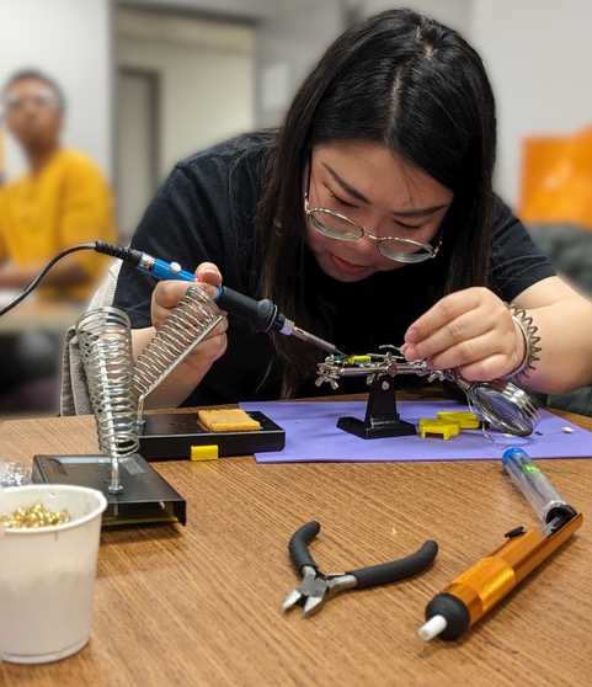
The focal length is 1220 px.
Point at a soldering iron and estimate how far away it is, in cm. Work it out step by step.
Position in the image: (224, 298)
Opposite edges: (96, 241), (340, 352)
Apparent span = √((340 - 96)² + (352 - 241)²) = 268 px
Physical span ≈ 21.2 cm
Depth = focal length · physical span / apparent span = 1220 · 21.2 / 268 = 96.5 cm
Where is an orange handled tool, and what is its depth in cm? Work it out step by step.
Position in the image: (495, 576)
Opposite edges: (420, 637), (575, 512)
Apparent span = √((575 - 420)² + (637 - 512)²) = 199 px
Physical span ≈ 11.0 cm
Depth = focal length · physical span / apparent span = 1220 · 11.0 / 199 = 67.4 cm
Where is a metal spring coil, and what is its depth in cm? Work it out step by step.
Position in the image: (110, 382)
Opposite edges: (101, 308), (120, 490)
Apparent span = √((120 - 101)² + (490 - 308)²) = 183 px
Physical span ≈ 12.4 cm
Depth = focal length · physical span / apparent span = 1220 · 12.4 / 183 = 82.7 cm
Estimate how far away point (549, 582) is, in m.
0.710
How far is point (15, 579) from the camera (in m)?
0.608
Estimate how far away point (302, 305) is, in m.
1.176
